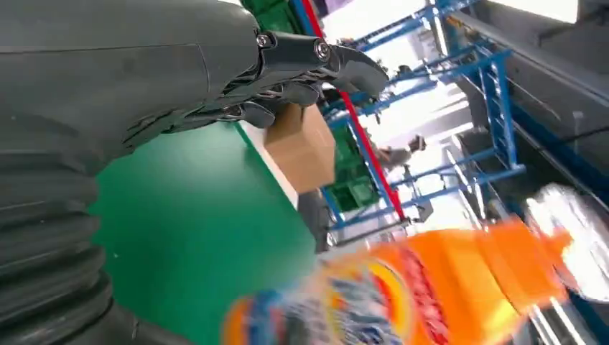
<question>Does the point at (307, 26) fall at a range of less than 200 inches from the camera? Write 1 for yes and 0 for no.</question>
<answer>1</answer>
<question>What's the distance to the point at (264, 287) from the camera position? A rough figure will do.</question>
<answer>22 inches</answer>
<question>I want to know how far the point at (106, 177) is from the camera. A rough figure will do.</question>
<answer>14 inches</answer>
<question>Please compute the straight-line distance between the point at (307, 26) and the point at (264, 287). A rough figure will do.</question>
<answer>74 inches</answer>
<question>Using depth, how far is the point at (106, 177) from the point at (253, 290)? A rough figure will do.</question>
<answer>12 inches</answer>
<question>Along the viewing direction, how far away is the point at (253, 290)? A rough figure will do.</question>
<answer>21 inches</answer>
